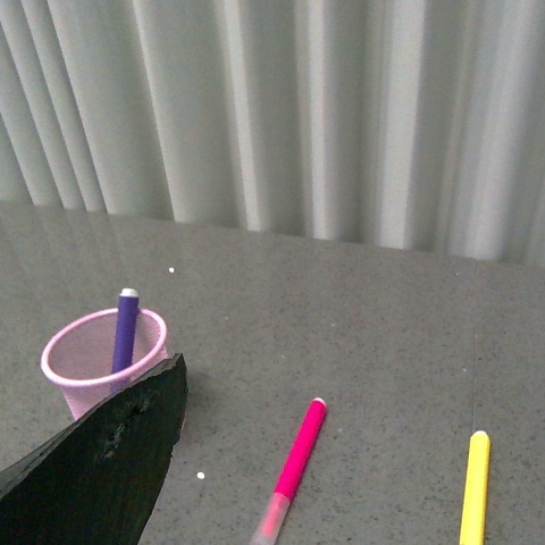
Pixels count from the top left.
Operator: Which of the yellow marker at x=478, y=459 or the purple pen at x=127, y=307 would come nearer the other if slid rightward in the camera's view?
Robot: The purple pen.
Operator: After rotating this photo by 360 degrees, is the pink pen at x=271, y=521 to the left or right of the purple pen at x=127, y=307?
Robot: Right.
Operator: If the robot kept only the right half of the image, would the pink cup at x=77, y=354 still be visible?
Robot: No.
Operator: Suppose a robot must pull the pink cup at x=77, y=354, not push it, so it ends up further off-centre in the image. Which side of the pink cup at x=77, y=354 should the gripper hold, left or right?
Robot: Left.
